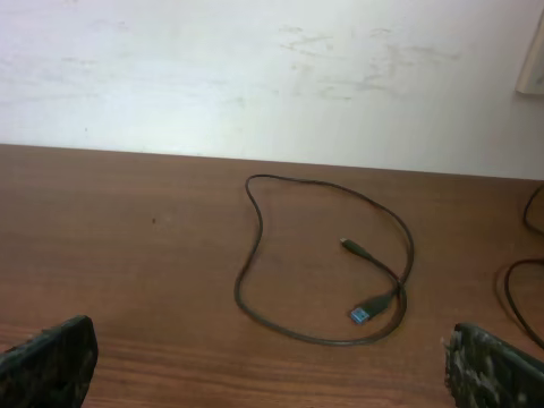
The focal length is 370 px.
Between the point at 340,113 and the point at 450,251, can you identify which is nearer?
the point at 450,251

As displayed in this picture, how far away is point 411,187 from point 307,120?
0.195 metres

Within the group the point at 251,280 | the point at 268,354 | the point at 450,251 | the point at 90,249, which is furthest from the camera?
the point at 450,251

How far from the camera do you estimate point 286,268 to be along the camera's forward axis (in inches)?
15.28

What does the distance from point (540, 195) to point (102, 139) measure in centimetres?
71.8

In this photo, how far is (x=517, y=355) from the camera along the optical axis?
7.2cm

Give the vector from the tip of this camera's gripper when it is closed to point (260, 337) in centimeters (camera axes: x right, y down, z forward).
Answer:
(-1.1, 7.7, 21.3)

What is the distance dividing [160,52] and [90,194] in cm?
23.6

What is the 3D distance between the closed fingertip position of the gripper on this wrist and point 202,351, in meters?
0.223

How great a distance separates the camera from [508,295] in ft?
1.190

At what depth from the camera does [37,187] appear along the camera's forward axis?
0.513 metres

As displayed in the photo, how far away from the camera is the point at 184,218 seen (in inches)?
18.23

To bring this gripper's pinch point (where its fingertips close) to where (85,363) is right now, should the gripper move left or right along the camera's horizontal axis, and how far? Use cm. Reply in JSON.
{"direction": "left", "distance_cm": 4.7}

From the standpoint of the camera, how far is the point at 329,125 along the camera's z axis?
0.595m

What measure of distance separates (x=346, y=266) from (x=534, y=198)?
0.371m

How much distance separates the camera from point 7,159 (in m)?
0.589

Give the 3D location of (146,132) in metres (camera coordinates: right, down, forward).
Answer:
(-0.210, -0.121, 0.618)

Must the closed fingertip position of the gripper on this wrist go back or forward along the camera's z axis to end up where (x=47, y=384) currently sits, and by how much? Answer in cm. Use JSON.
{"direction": "back", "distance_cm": 1.9}

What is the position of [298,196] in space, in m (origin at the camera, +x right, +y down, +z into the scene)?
(0.038, -0.010, 0.525)

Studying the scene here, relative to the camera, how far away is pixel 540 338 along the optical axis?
31.9 centimetres

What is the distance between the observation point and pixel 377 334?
0.316 meters

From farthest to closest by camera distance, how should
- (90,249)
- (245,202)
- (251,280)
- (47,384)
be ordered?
(245,202) → (90,249) → (251,280) → (47,384)

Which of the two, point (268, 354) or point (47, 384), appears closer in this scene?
point (47, 384)

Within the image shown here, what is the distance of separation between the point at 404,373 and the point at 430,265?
0.502 ft

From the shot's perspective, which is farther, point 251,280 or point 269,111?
point 269,111

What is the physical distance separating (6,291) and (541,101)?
73.6 cm

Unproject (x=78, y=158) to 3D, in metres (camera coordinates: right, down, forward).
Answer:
(-0.318, -0.076, 0.606)
